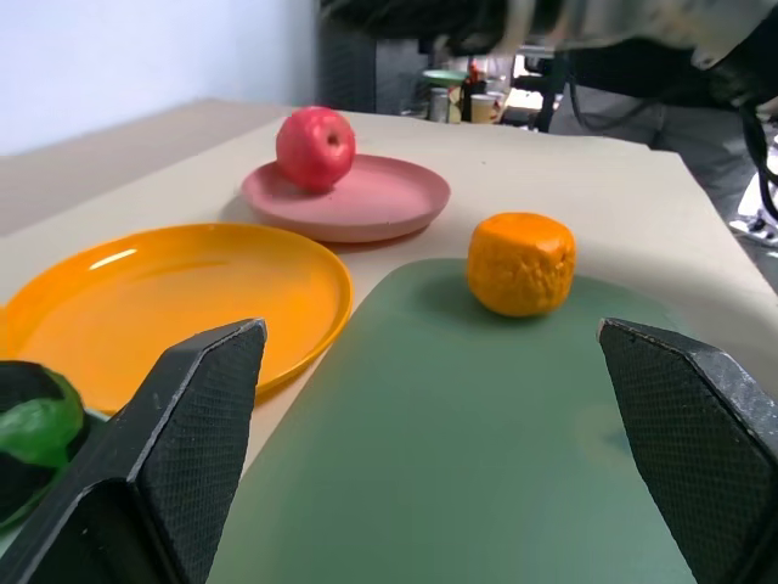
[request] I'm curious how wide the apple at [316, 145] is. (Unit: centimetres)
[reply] Around 7.3 centimetres.
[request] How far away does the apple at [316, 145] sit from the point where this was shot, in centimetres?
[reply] Around 43.1 centimetres.
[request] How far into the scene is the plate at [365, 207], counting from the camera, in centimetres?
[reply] Around 45.1 centimetres.
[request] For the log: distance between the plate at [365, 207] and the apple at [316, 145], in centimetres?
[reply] Around 7.1 centimetres.
